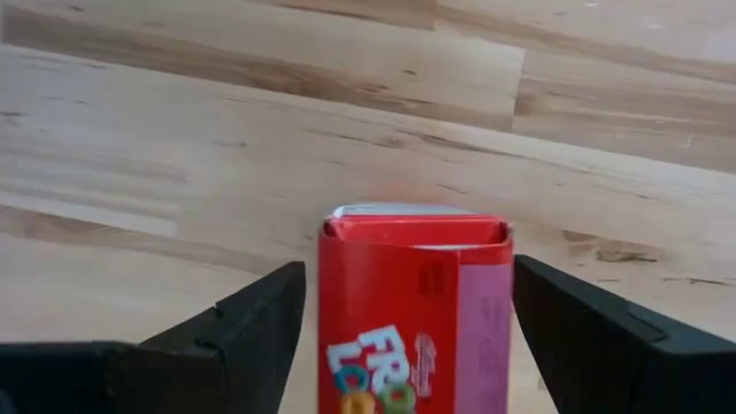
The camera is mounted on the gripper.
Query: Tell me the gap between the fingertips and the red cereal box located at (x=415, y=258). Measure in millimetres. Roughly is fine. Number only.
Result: 26
